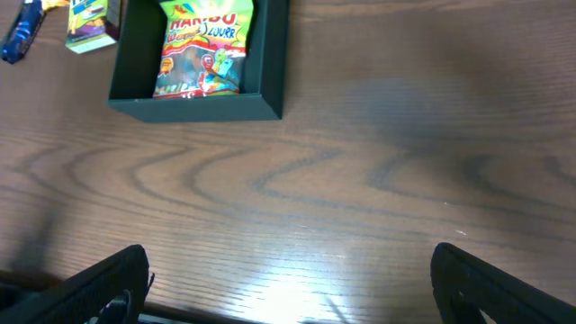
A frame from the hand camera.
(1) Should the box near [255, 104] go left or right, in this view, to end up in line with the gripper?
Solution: right
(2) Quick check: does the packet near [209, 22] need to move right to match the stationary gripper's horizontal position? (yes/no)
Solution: yes
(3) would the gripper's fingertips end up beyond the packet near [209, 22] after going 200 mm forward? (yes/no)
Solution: no
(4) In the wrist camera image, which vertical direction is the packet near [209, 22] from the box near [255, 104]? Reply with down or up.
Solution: up
